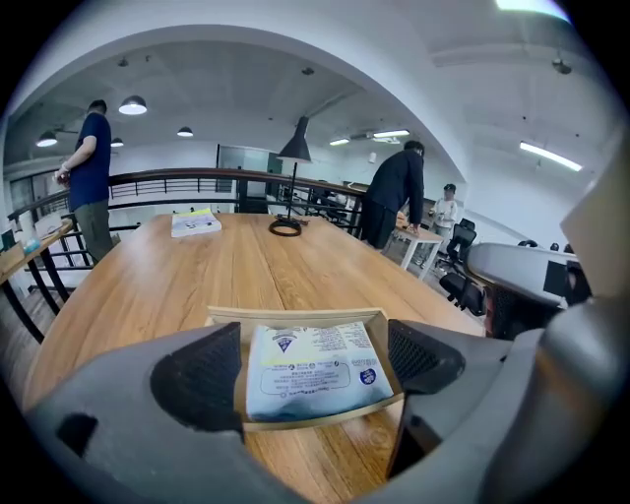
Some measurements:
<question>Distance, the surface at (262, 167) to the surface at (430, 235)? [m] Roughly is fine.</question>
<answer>~6.53 m</answer>
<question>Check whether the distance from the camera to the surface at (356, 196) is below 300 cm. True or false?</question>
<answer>true</answer>
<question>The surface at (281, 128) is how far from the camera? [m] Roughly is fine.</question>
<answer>~4.69 m</answer>
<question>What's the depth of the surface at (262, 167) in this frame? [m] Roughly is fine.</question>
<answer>~5.74 m</answer>
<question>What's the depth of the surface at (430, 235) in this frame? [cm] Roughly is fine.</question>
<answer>~145 cm</answer>
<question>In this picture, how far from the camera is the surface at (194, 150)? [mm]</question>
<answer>~3936 mm</answer>
